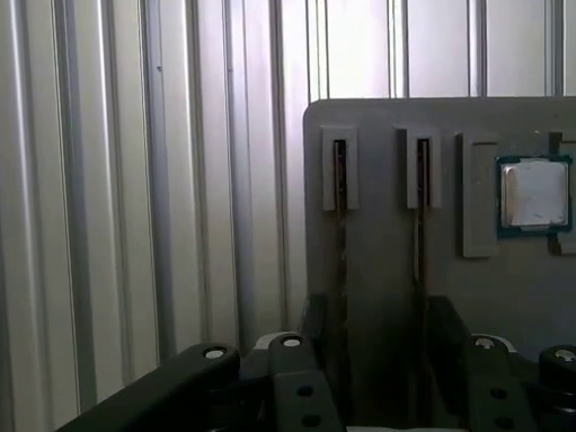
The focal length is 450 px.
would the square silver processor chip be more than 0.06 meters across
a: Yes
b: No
b
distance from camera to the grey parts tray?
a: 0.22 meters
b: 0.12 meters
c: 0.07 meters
a
